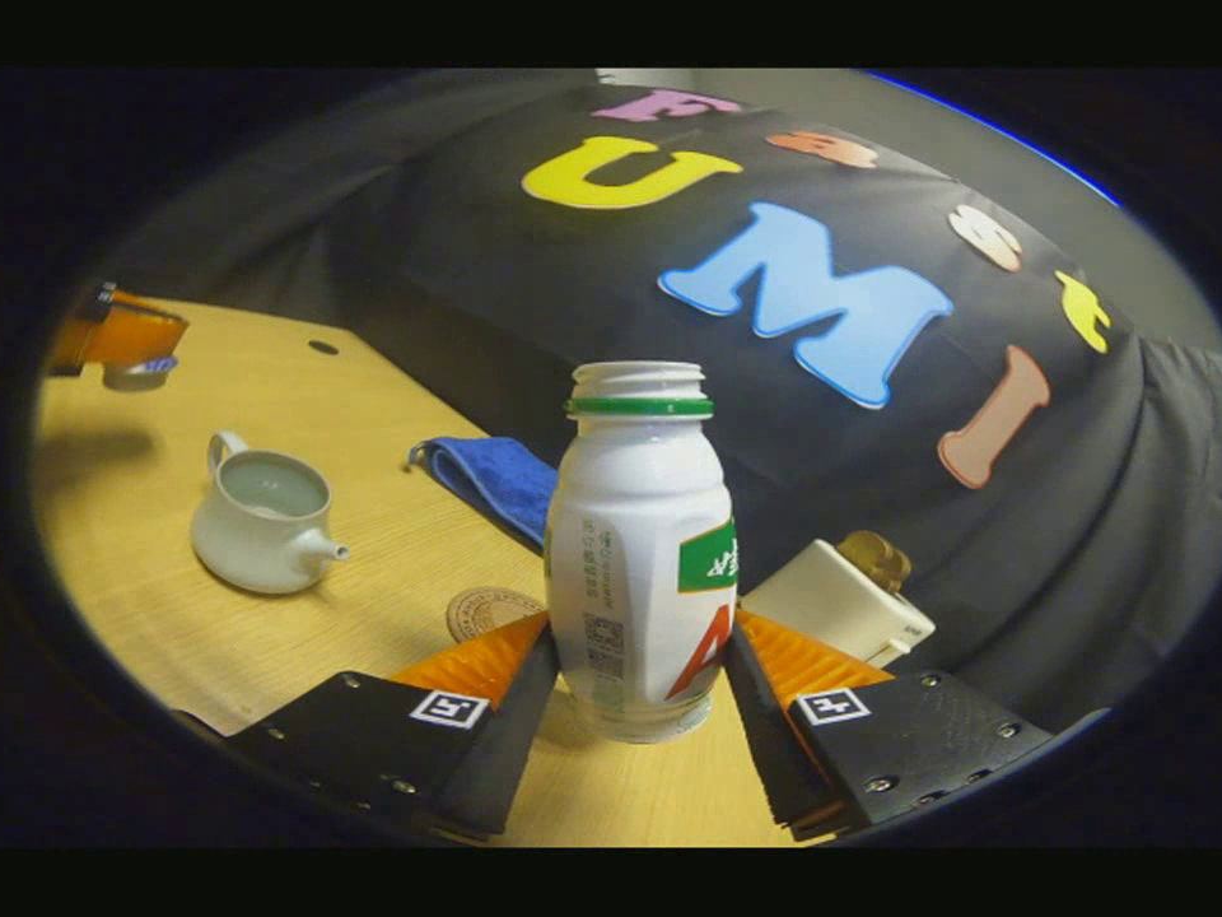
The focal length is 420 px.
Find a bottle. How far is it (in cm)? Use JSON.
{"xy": [638, 520], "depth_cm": 9.7}
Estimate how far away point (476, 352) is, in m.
0.58
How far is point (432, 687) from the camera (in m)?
0.09
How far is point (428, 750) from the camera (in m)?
0.06
